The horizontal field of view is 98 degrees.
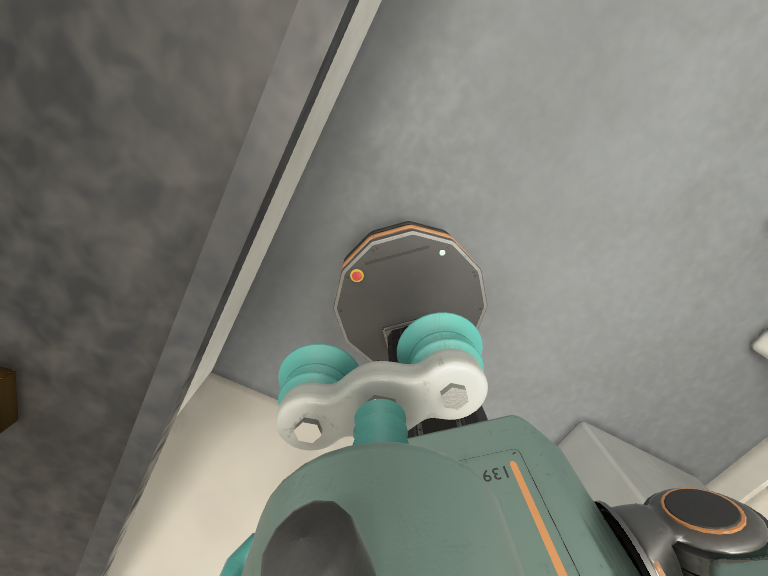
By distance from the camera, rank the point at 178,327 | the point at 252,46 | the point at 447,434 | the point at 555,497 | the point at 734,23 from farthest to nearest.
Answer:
1. the point at 734,23
2. the point at 447,434
3. the point at 178,327
4. the point at 555,497
5. the point at 252,46

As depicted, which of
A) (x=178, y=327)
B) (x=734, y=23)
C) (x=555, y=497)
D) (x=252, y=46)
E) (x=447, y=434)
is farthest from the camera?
(x=734, y=23)

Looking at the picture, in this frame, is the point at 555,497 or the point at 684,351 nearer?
the point at 555,497

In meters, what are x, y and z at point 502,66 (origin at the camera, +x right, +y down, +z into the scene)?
(0.415, -0.775, 1.171)

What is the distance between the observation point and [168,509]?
106.2cm

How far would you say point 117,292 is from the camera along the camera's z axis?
1.477ft

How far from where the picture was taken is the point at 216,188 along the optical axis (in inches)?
15.91

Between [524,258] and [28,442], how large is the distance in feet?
4.997

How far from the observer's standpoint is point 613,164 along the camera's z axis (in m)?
1.300

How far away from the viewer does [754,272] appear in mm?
1481

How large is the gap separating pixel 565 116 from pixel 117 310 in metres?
1.453

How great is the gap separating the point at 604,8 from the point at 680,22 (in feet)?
0.896

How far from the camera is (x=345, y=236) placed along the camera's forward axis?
138.0 cm

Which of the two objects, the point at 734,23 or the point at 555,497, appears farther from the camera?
the point at 734,23

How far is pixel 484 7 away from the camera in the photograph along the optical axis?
1.108m

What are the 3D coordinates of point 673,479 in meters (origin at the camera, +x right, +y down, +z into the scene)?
(1.478, 0.978, 1.708)

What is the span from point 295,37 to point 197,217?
233mm

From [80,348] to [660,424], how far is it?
2411 mm

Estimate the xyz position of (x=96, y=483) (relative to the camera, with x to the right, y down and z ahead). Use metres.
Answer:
(-0.496, 0.338, 0.578)

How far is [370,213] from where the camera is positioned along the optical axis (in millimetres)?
1348

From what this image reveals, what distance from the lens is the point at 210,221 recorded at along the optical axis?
1.373 ft

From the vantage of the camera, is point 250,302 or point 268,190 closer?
point 268,190

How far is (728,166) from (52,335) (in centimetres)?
207.5
